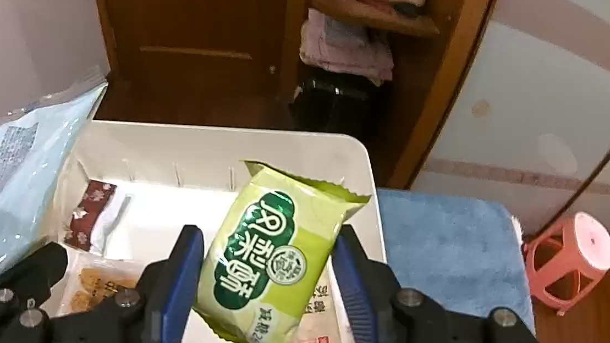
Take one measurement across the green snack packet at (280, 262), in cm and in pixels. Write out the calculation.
Actual span ≈ 3.8 cm
Endpoints: (217, 231), (317, 280)
Span in pixels = √((317 - 217)² + (280 - 231)²) = 111 px
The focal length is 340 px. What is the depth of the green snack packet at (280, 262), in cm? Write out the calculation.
Distance = focal length · actual span / span in pixels = 340 · 3.8 / 111 = 11.6 cm
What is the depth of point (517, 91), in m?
0.633
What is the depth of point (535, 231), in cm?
102.3
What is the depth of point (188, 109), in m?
1.454
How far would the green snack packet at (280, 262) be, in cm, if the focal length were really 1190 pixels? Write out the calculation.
Distance = focal length · actual span / span in pixels = 1190 · 3.8 / 111 = 40.7 cm
